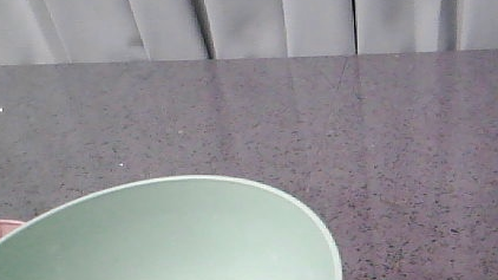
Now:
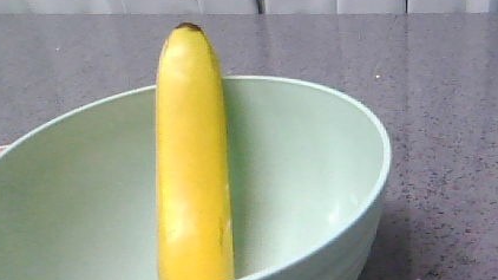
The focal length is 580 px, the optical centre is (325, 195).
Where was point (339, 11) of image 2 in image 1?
[289, 54]
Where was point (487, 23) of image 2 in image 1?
[437, 64]
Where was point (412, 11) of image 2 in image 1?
[363, 51]
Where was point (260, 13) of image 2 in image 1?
[210, 59]
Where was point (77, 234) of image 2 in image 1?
out of view
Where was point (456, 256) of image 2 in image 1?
out of view
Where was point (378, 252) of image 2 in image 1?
out of view
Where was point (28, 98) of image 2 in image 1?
out of view
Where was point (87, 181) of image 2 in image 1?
out of view
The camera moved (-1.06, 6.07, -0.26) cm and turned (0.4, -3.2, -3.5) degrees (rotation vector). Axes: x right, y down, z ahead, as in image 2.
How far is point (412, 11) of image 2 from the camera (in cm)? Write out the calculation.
Match in image 1: (363, 51)
Lens distortion: small
With the camera's turn undone = (363, 51) rotated by (-0.4, 3.2, 3.5) degrees = (404, 58)
Disparity in y = 58 - 11 = 47 px
Pixels from centre = 58 - 195 = -137 px
Depth = (focal length * move down - pixels from centre * move ahead) / disparity = (580 * 6.07 - (-137) * (-0.26)) / 47 = (3520.6 - 35.62) / 47 = 3484.98 / 47 = 74.1 cm
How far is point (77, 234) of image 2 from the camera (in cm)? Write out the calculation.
Match in image 1: out of view, so can't triangulate
Estimated depth: about 32.5 cm
